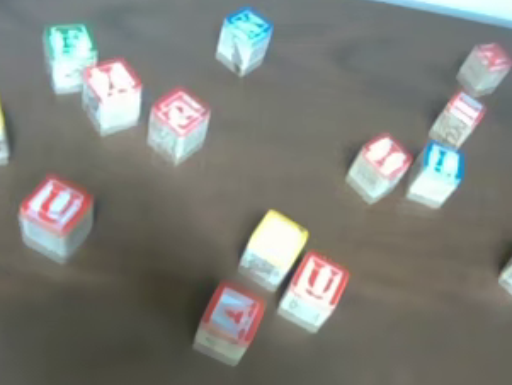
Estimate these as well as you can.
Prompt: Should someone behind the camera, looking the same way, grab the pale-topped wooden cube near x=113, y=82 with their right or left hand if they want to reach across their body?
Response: right

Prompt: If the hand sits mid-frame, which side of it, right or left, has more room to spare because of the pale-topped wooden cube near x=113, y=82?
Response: right

